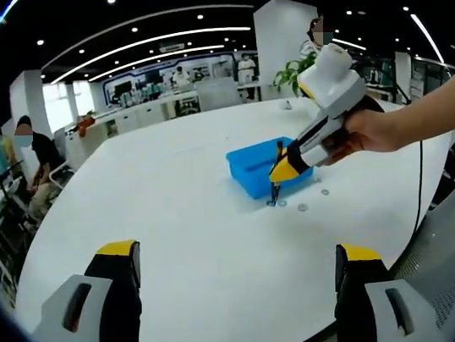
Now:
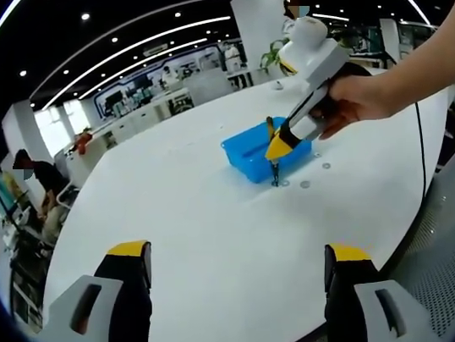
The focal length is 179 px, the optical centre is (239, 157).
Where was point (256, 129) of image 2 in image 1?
[261, 146]
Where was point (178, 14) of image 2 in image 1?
[200, 17]
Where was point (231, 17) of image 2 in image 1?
[251, 28]
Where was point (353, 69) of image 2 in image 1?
[368, 103]
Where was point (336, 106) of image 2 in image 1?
[347, 137]
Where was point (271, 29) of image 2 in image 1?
[289, 47]
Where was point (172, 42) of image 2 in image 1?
[189, 43]
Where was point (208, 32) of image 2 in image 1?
[226, 40]
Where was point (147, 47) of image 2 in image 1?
[164, 44]
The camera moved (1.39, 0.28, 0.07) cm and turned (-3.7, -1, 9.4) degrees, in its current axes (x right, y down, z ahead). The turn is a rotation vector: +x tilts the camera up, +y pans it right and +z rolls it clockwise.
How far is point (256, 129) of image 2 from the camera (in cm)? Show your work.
Same point in image 1: (261, 146)
Lens distortion: small
Corrected for the turn = (261, 146) rotated by (3.7, 1, -9.4) degrees = (261, 131)
Shift in x = 261 - 256 = 5 px, too small to triangulate
Estimated depth ≈ 41.5 cm
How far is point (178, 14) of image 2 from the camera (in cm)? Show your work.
Same point in image 1: (200, 17)
Lens distortion: too large to triangulate
Estimated depth ≈ 286.0 cm
